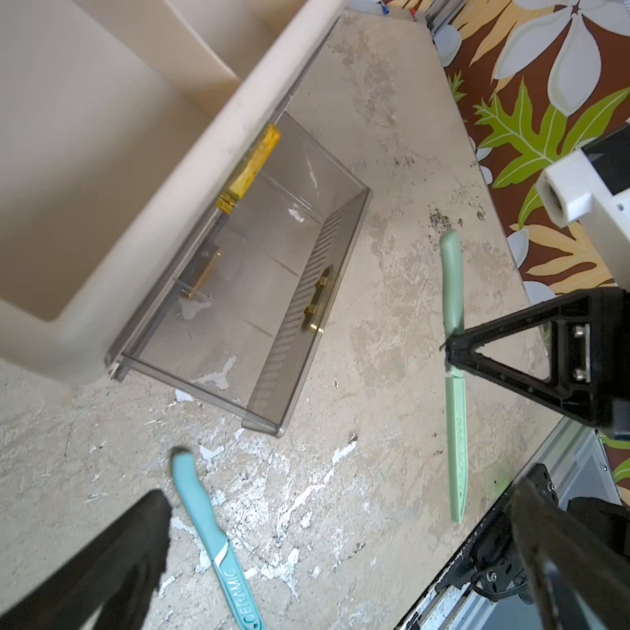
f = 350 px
Prompt: Do the fingers need to come up or go down in the wrist cam's view to aim at the light blue knife at pixel (x=229, y=571)?
[a] up [b] down
Response: b

Prompt: How far do I need to slide sideways to line up with the light blue knife at pixel (x=229, y=571)?
[a] 0.100 metres left [b] 0.100 metres right
Response: a

Prompt: how much further does the gripper need to advance to be level with the light blue knife at pixel (x=229, y=571)
[a] 0.229 metres [b] 0.112 metres [c] 0.469 metres
Response: b

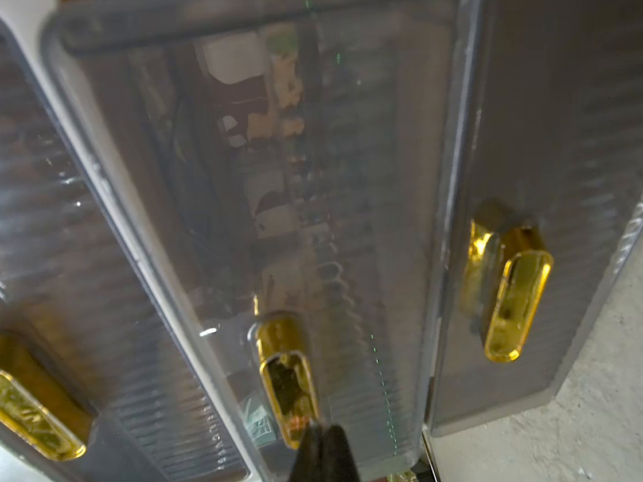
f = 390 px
Prompt: Do the fingers need to come up or go down in the wrist cam's view to aim at the gold handle at pixel (x=3, y=378)?
[a] down [b] up
Response: b

Prompt: How far do I need to slide sideways to line up with the gold handle at pixel (x=3, y=378)?
[a] 0.077 metres left [b] 0.077 metres right
Response: a

Prompt: how much further does the gripper need to advance to be level with the gold handle at pixel (x=3, y=378)
Response: 0.005 metres

